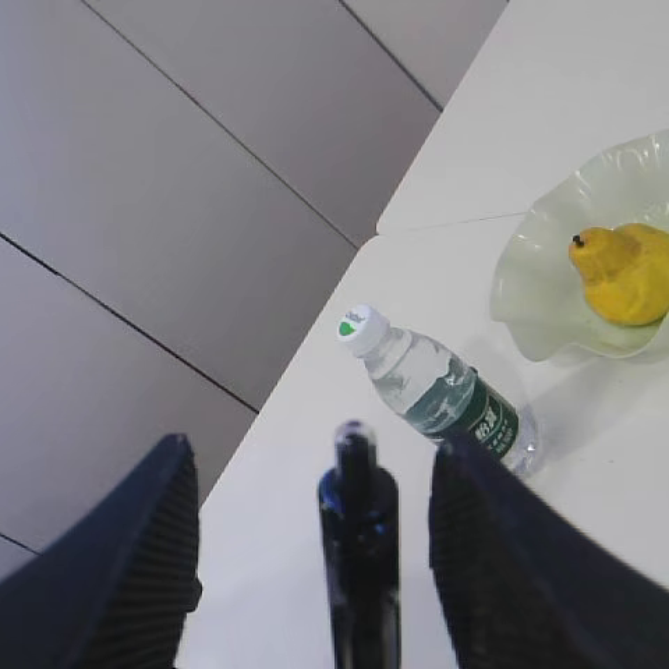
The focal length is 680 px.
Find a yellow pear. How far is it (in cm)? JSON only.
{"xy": [633, 265], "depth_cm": 47.8}
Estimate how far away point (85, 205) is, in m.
1.077
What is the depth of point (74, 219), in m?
1.071
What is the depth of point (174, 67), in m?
1.130
